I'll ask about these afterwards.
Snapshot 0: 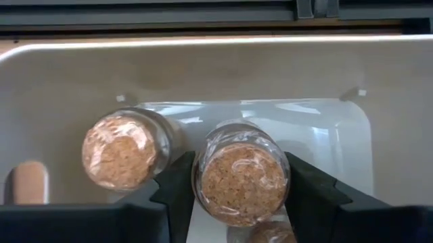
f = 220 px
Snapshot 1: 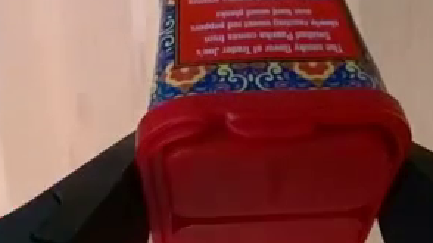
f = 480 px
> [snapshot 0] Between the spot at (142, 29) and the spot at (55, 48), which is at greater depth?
the spot at (142, 29)
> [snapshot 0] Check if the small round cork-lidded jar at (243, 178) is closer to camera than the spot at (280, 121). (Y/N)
Y
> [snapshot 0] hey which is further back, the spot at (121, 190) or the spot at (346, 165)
the spot at (346, 165)
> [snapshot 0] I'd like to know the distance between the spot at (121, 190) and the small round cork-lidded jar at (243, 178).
approx. 4.9 cm
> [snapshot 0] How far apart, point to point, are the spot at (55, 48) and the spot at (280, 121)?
approx. 12.0 cm
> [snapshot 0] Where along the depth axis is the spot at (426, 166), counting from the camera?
approx. 11.4 cm
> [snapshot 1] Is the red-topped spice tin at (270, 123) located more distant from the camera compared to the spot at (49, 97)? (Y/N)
N
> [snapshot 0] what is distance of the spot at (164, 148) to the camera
approx. 9.3 cm
